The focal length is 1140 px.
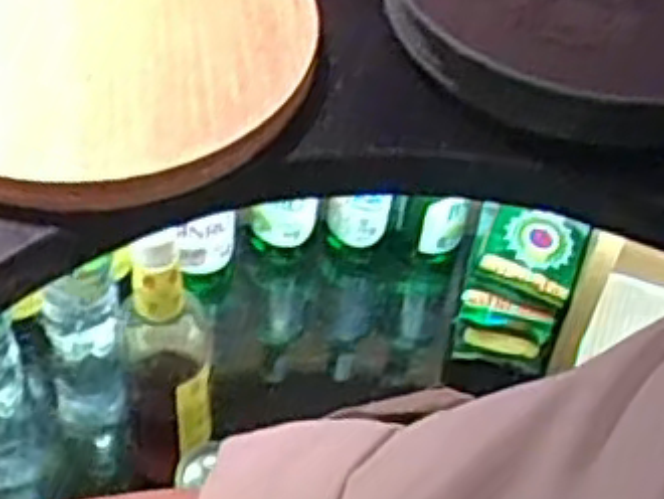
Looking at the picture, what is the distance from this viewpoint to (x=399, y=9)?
67.4 centimetres

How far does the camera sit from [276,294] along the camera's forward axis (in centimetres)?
103.0

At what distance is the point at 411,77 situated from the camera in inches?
26.52

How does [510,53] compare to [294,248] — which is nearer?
[510,53]

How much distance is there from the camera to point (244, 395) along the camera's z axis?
1.167 metres

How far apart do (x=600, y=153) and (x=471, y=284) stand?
0.866 ft

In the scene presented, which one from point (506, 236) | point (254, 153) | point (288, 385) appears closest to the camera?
point (254, 153)

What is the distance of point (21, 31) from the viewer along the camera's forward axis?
0.661m

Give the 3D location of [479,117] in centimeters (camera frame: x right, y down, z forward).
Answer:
(8.7, -7.7, 67.3)

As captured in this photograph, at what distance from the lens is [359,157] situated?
680 millimetres

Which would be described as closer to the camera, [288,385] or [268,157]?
[268,157]

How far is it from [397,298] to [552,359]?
18.6cm

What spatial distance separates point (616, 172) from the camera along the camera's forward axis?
0.663m

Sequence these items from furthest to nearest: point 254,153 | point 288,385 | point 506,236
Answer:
point 288,385 > point 506,236 > point 254,153

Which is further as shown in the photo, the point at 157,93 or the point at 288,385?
the point at 288,385

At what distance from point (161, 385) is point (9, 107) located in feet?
0.875

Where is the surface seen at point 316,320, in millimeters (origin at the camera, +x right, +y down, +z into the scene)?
(-14, 66, 1056)

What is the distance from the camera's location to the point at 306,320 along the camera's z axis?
105.6cm

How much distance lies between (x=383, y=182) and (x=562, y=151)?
0.107 metres

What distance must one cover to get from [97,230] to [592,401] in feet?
1.183

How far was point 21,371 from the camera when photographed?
906 mm

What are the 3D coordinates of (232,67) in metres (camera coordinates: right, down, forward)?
(-0.059, -0.109, 0.680)

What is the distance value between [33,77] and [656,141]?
0.355 m
